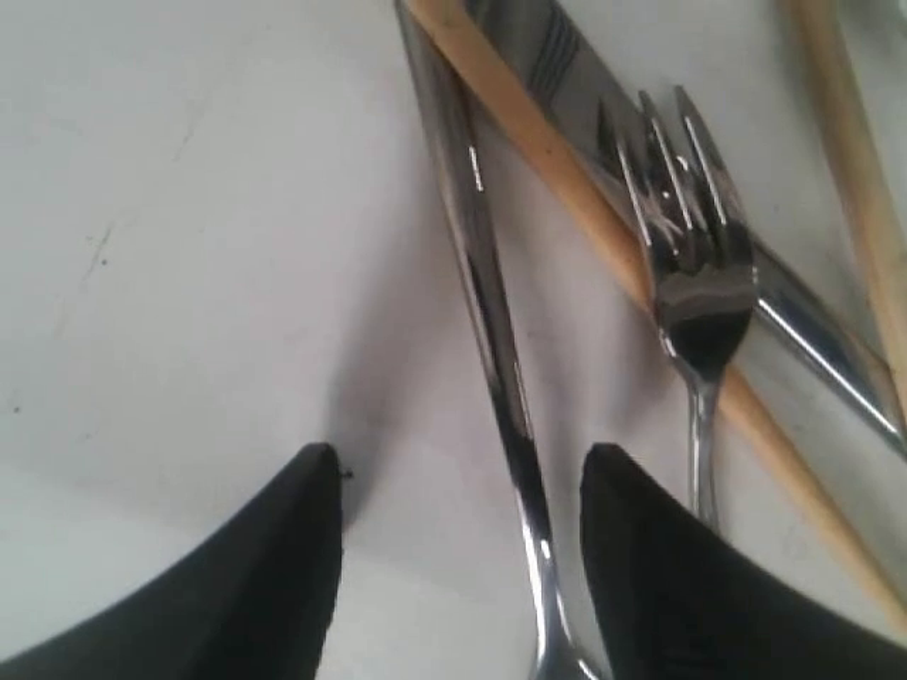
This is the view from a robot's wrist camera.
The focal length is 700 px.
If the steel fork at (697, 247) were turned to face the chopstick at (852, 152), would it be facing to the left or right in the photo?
right

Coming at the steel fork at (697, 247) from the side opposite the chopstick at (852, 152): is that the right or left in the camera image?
left

